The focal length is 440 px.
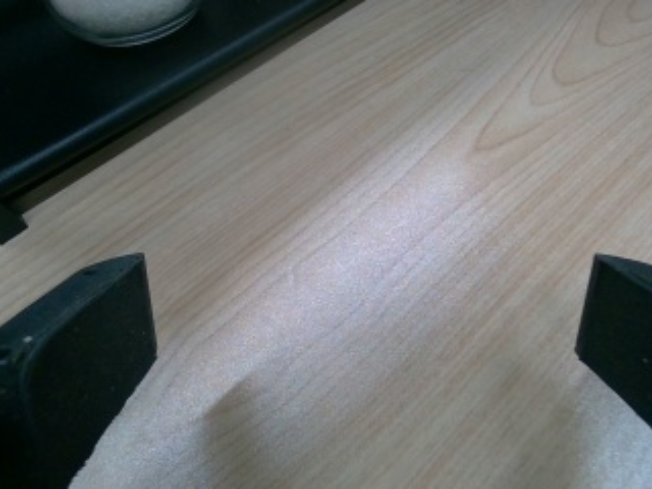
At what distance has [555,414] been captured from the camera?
99 millimetres

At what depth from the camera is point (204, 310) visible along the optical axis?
0.122 metres

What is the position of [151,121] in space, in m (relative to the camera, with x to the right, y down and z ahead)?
(-0.068, -0.048, 0.171)

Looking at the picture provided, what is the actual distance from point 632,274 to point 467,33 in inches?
5.50

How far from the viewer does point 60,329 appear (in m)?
0.061

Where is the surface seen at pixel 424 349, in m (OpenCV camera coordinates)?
(0.025, 0.026, 0.110)

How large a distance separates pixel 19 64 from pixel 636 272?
0.225 m

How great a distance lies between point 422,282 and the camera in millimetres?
121

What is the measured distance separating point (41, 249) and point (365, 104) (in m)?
0.122

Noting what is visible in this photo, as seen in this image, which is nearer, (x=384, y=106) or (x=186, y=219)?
(x=186, y=219)

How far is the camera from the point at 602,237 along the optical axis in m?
0.123

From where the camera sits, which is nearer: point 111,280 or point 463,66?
point 111,280

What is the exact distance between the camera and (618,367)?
3.14 inches

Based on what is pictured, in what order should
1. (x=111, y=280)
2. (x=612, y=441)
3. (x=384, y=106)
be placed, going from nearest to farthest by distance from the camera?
(x=111, y=280) → (x=612, y=441) → (x=384, y=106)

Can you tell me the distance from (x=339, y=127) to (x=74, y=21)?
0.376 feet

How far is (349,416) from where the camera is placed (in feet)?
0.338

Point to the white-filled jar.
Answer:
(123, 11)

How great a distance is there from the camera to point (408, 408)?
10.3 cm
